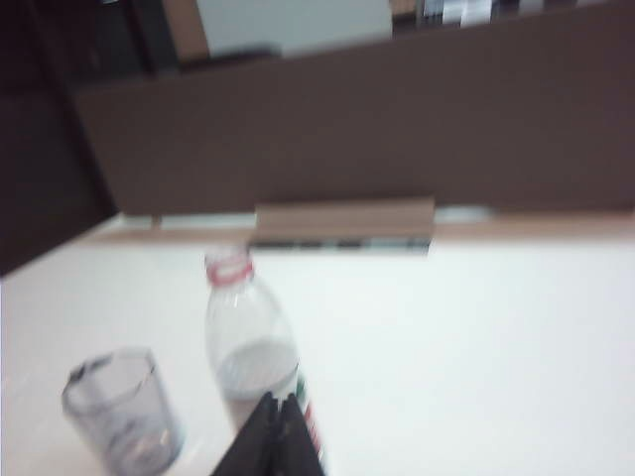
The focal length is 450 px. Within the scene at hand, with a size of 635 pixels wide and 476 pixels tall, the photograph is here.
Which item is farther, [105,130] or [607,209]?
[105,130]

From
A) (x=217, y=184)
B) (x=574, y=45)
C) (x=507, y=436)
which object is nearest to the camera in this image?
(x=507, y=436)

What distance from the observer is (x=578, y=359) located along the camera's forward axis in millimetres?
461

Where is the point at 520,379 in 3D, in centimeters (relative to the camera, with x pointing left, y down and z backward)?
(-19.7, 14.3, -45.2)

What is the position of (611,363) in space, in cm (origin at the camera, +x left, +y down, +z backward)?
(-28.5, 12.5, -44.7)

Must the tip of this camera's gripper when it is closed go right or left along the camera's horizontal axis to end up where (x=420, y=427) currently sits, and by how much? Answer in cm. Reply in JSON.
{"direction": "right", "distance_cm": 9.9}

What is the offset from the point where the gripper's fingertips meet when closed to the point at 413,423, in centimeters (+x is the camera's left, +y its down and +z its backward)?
(-9.4, 13.9, -33.1)

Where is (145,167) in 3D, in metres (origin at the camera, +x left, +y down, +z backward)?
(0.393, -0.154, -1.002)

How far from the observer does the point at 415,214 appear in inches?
32.25

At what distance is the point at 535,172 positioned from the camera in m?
0.739

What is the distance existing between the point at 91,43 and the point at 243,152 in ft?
5.658

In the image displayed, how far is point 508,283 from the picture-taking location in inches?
24.14

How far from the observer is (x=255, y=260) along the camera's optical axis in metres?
0.843

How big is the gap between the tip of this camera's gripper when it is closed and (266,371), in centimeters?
22.2

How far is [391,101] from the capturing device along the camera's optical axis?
29.78 inches

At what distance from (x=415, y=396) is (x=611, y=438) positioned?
0.554 ft

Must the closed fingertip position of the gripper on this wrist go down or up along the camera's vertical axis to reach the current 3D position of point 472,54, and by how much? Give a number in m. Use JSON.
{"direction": "up", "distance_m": 0.313}

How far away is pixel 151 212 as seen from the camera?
3.500 feet

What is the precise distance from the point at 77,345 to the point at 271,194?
17.25 inches

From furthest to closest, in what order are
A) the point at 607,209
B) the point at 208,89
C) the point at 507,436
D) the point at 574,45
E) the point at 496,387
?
the point at 208,89, the point at 607,209, the point at 574,45, the point at 496,387, the point at 507,436

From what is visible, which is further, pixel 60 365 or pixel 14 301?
pixel 14 301

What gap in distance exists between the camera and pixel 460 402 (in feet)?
1.443

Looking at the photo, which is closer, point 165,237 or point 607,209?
point 607,209

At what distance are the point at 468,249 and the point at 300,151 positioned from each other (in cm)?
35.8

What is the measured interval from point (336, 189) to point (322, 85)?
19.5 cm

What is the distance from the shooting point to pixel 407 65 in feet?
2.369

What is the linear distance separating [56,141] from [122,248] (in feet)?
5.656
